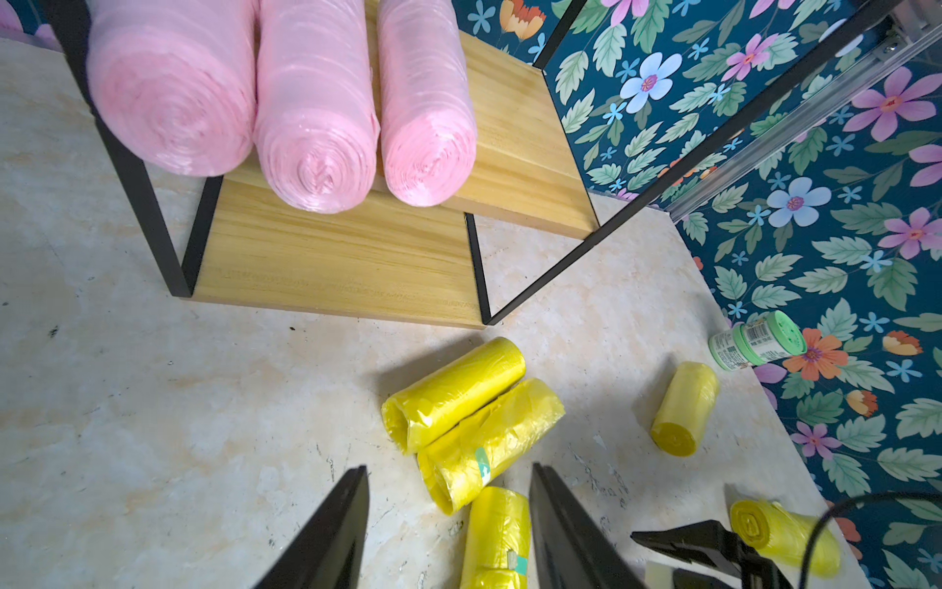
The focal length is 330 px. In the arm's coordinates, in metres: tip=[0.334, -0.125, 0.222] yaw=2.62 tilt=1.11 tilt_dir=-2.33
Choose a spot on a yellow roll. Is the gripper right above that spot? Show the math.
Yellow roll: pixel (430, 406)
Going straight down, the gripper lands at: (341, 514)
Error right in the picture ≈ 0.050 m
Error up in the picture ≈ 0.069 m
Picture right, in the arm's axes = (cos(yaw), sin(yaw)) = (cos(2.62), sin(2.62)) = (-0.867, 0.498)
Picture up, in the arm's axes = (-sin(yaw), cos(yaw)) = (-0.498, -0.867)
Move = error right × picture right + error up × picture up = 0.050 × (-0.867, 0.498) + 0.069 × (-0.498, -0.867) = (-0.078, -0.035) m
Target = tip + move = (0.334, -0.125) + (-0.078, -0.035) = (0.256, -0.160) m
Length of the move = √((-0.078)² + (-0.035)²) = 0.085 m
Lined up (within 0.02 m)? 0.085 ≥ 0.02, so no
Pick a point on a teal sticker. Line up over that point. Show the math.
Teal sticker: pixel (479, 452)
Going straight down, the gripper lands at: (341, 514)
Error right in the picture ≈ 0.094 m
Error up in the picture ≈ 0.039 m
Picture right, in the arm's axes = (cos(yaw), sin(yaw)) = (cos(2.62), sin(2.62)) = (-0.867, 0.498)
Picture up, in the arm's axes = (-sin(yaw), cos(yaw)) = (-0.498, -0.867)
Move = error right × picture right + error up × picture up = 0.094 × (-0.867, 0.498) + 0.039 × (-0.498, -0.867) = (-0.101, 0.013) m
Target = tip + move = (0.334, -0.125) + (-0.101, 0.013) = (0.233, -0.112) m
Length of the move = √((-0.101)² + 0.013²) = 0.102 m
Lined up before moving (within 0.02 m)? 0.102 ≥ 0.02, so no
